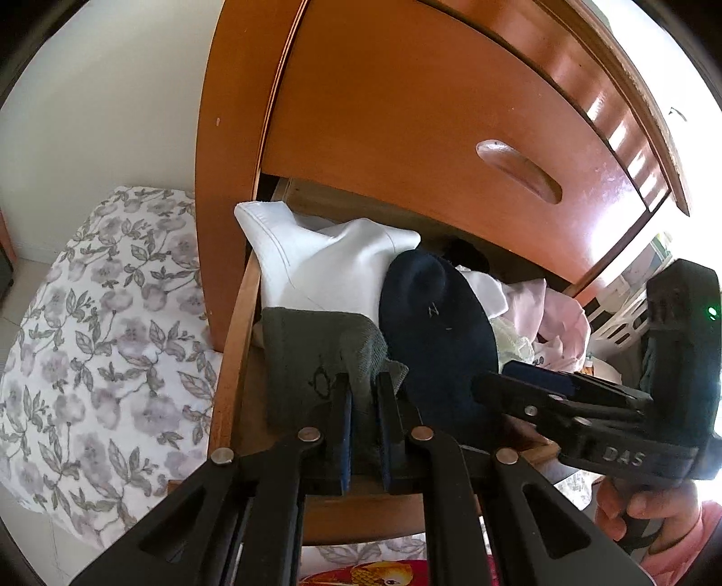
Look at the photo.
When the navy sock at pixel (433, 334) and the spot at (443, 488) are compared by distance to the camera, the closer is the spot at (443, 488).
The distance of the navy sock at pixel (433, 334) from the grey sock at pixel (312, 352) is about 9.3cm.
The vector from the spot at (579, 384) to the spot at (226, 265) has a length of 29.2cm.
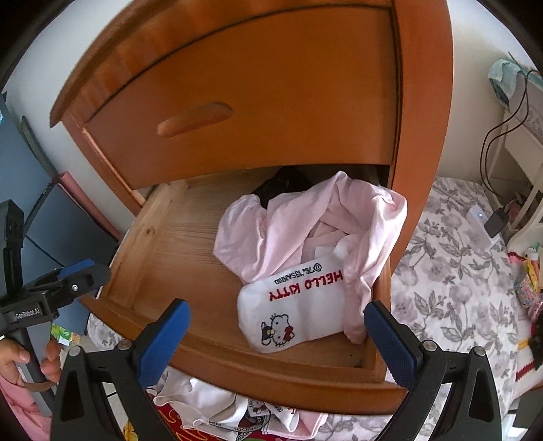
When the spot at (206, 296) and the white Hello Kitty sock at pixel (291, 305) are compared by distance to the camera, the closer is the white Hello Kitty sock at pixel (291, 305).
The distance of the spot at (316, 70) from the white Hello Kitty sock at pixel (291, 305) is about 21.1cm.
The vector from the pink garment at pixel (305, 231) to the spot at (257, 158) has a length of 8.8cm.
